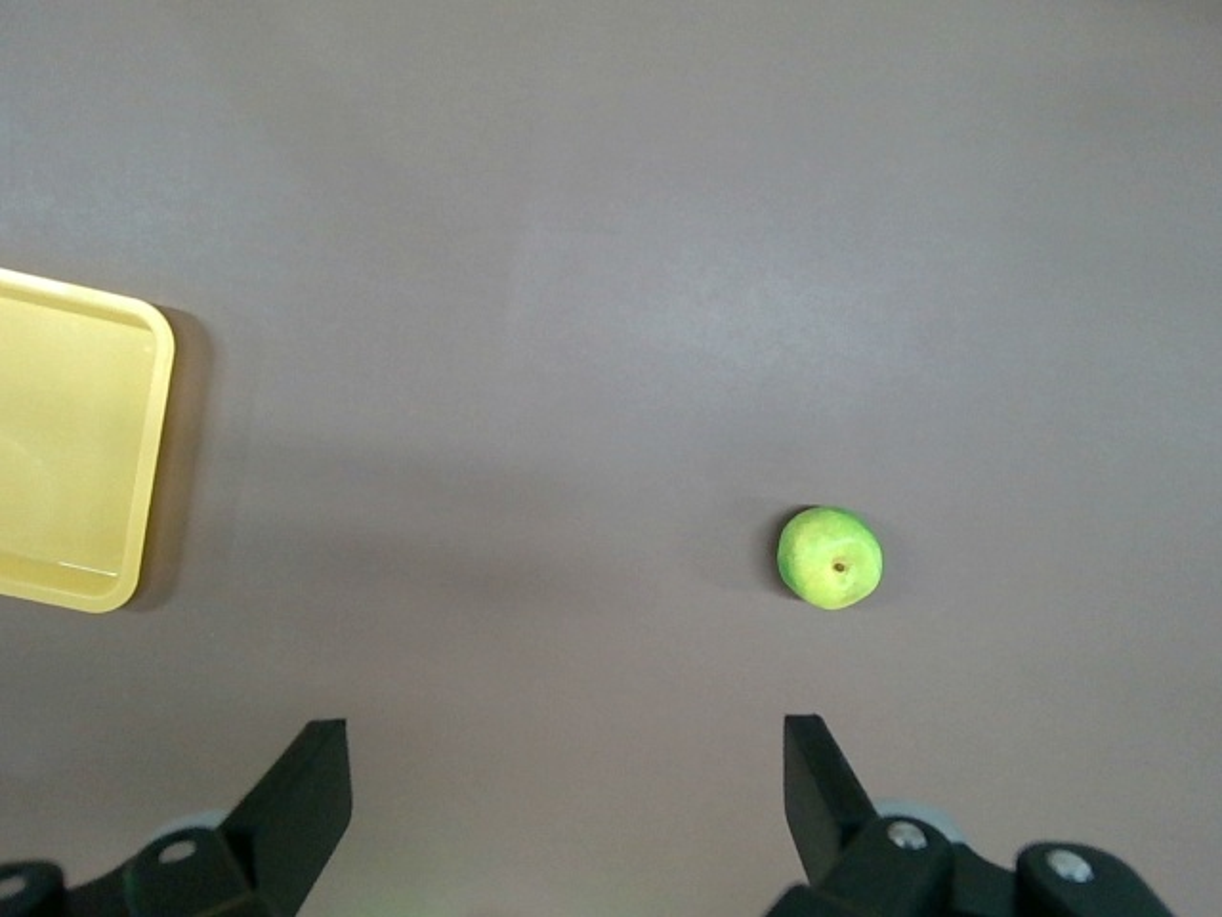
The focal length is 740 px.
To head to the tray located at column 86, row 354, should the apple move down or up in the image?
Up.
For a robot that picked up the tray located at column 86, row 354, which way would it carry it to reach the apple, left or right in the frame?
Right.
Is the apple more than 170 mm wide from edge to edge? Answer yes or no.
No.
